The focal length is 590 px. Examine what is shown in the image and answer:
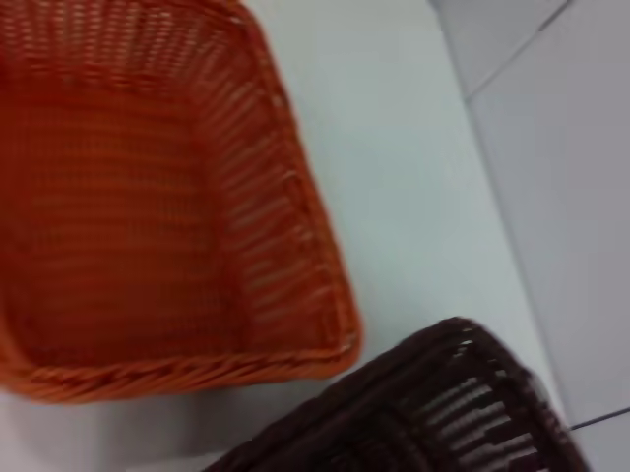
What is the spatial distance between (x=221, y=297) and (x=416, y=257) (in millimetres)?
211

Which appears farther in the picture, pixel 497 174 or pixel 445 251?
pixel 497 174

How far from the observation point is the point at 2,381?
9.05 inches

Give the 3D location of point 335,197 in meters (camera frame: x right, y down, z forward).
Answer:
(0.012, -0.035, 0.521)

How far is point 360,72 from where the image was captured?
636 millimetres

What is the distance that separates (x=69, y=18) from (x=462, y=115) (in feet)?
1.497

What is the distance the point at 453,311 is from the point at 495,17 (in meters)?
0.345

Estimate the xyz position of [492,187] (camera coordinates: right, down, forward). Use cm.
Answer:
(18.8, -5.5, 65.9)

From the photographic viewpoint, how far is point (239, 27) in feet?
1.403

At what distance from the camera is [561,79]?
1.910ft

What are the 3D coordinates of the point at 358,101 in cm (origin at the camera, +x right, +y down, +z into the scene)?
(3.8, -13.8, 60.8)

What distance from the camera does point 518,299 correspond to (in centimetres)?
58.8

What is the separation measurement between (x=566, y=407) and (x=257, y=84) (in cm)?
40.4

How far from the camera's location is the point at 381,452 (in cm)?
40.0

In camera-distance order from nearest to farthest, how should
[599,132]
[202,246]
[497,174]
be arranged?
[202,246]
[599,132]
[497,174]

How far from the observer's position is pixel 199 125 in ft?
1.481

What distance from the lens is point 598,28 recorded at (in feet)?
1.783

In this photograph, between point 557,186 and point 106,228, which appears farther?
point 557,186

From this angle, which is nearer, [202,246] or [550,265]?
[202,246]

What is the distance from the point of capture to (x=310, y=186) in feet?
1.273

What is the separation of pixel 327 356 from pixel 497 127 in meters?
0.428

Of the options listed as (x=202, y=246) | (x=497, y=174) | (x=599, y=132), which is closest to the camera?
(x=202, y=246)

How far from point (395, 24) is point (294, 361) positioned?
539mm
